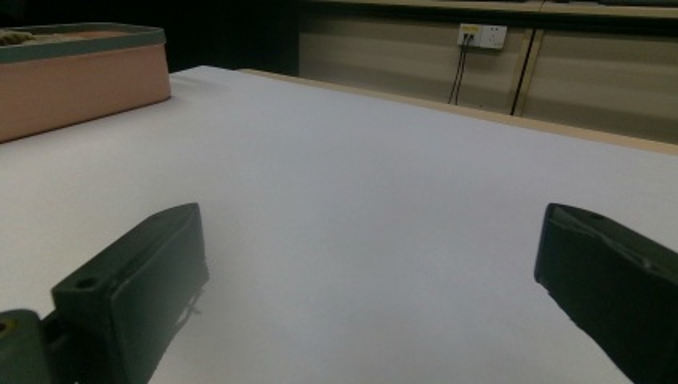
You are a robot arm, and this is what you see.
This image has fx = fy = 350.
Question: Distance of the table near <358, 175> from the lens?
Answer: 30.4 centimeters

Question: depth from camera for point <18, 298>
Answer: 18.3 centimeters

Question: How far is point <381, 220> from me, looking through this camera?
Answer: 24.8 centimeters

